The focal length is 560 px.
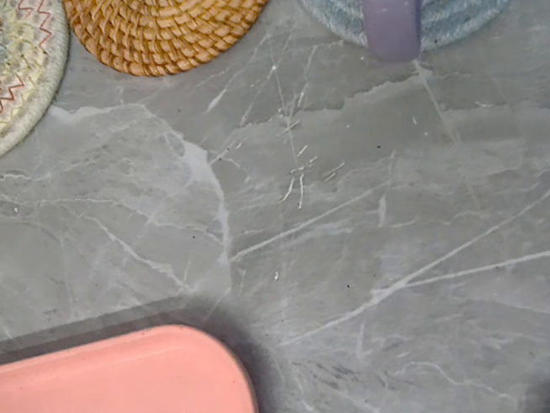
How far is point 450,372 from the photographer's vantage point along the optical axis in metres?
0.203

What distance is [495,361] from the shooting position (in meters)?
0.199

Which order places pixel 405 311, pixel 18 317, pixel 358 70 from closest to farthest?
pixel 405 311 → pixel 358 70 → pixel 18 317

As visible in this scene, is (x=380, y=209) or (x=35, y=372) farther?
(x=35, y=372)

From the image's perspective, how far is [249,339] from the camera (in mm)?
229

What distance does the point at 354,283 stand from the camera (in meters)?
0.219

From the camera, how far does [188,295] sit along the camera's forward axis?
0.240 meters

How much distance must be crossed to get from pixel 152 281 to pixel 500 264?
0.142m

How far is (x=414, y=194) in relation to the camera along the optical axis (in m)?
0.217

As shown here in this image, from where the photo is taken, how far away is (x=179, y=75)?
257 millimetres

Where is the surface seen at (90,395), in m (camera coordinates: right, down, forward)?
(-0.076, 0.074, 0.242)

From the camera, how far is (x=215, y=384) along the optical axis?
0.227 m

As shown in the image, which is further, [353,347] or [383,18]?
[353,347]

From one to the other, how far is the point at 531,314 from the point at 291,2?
0.507 ft

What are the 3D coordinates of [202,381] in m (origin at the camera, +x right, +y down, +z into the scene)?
(-0.028, 0.066, 0.228)

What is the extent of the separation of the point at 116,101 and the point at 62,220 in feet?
0.180

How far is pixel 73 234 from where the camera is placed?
0.261 meters

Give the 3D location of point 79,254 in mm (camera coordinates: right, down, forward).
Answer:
(-84, 20, 258)

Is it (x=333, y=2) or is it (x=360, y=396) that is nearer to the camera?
(x=360, y=396)

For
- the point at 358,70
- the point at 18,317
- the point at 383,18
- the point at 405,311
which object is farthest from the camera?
the point at 18,317

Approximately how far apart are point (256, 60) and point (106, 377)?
140mm

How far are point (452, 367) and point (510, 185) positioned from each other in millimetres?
68

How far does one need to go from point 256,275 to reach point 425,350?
7.3cm
